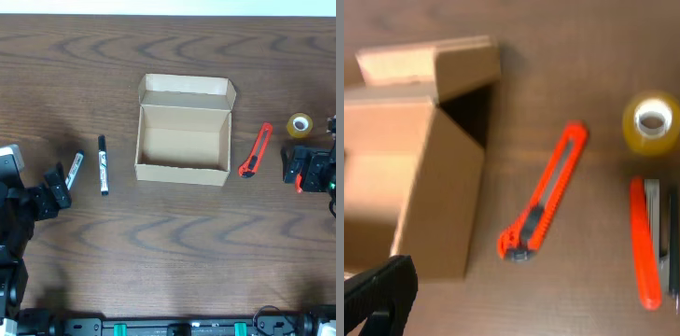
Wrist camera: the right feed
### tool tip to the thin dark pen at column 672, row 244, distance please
191 millimeters.

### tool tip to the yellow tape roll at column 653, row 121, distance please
236 millimeters.

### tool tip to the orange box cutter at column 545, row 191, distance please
200 millimeters.

